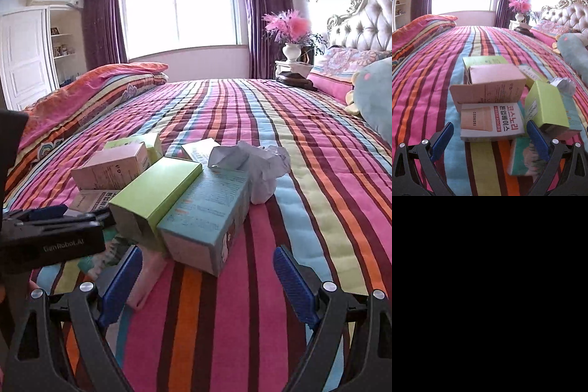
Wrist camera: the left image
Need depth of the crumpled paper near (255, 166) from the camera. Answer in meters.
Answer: Along the camera's viewing axis, the crumpled paper near (255, 166) is 0.170 m out.
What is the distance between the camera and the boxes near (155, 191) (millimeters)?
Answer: The estimated depth of the boxes near (155, 191) from the camera is 154 mm.
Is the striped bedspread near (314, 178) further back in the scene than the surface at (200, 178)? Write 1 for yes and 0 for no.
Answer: 1
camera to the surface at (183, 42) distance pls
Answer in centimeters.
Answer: The range from the camera to the surface at (183, 42) is 198.1 cm.
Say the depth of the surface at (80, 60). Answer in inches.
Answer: In camera coordinates, the surface at (80, 60) has a depth of 80.2 in.
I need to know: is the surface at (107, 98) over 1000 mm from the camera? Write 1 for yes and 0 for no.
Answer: 0
